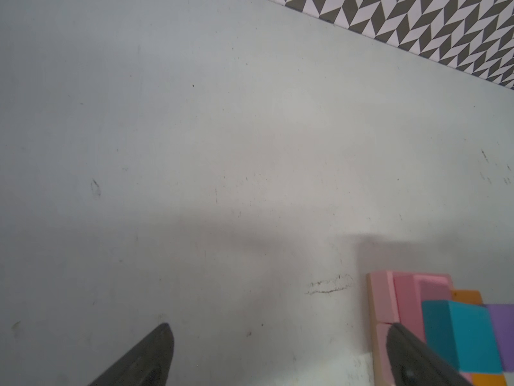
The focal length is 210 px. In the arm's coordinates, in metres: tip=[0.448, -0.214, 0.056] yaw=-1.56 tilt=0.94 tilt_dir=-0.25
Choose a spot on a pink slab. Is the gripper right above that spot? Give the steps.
Pink slab: pixel (417, 287)
Spot straight below the gripper: (252, 329)
Error right in the picture ≈ 0.086 m
Error up in the picture ≈ 0.021 m
Picture right, in the arm's axes = (cos(yaw), sin(yaw)) = (cos(-1.56), sin(-1.56)) = (0.011, -1.000)
Picture up, in the arm's axes = (-sin(yaw), cos(yaw)) = (1.000, 0.011)
Move = error right × picture right + error up × picture up = 0.086 × (0.011, -1.000) + 0.021 × (1.000, 0.011) = (0.022, -0.086) m
Target = tip + move = (0.448, -0.214) + (0.022, -0.086) = (0.470, -0.300) m
Distance to move = √(0.022² + (-0.086)²) = 0.089 m
Lined up (within 0.02 m)? 0.089 ≥ 0.02, so no
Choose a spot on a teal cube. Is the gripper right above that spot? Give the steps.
Teal cube: pixel (458, 327)
Spot straight below the gripper: (252, 329)
Error right in the picture ≈ 0.092 m
Error up in the picture ≈ 0.002 m
Picture right, in the arm's axes = (cos(yaw), sin(yaw)) = (cos(-1.56), sin(-1.56)) = (0.011, -1.000)
Picture up, in the arm's axes = (-sin(yaw), cos(yaw)) = (1.000, 0.011)
Move = error right × picture right + error up × picture up = 0.092 × (0.011, -1.000) + 0.002 × (1.000, 0.011) = (0.003, -0.092) m
Target = tip + move = (0.448, -0.214) + (0.003, -0.092) = (0.451, -0.306) m
Distance to move = √(0.003² + (-0.092)²) = 0.092 m
Lined up (within 0.02 m)? 0.092 ≥ 0.02, so no
